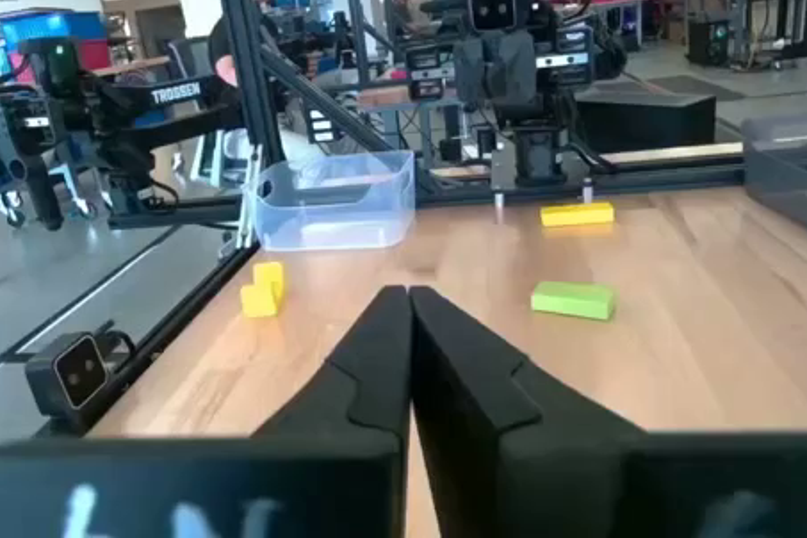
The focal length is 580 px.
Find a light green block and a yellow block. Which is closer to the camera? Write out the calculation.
Light green block: at (583, 300), depth: about 46.1 cm
Yellow block: at (583, 214), depth: about 64.8 cm
Comparison: 46.1 < 64.8
Closer to the camera: light green block
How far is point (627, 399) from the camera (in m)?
0.360
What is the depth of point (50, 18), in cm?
404.2
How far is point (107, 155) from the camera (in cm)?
83.6
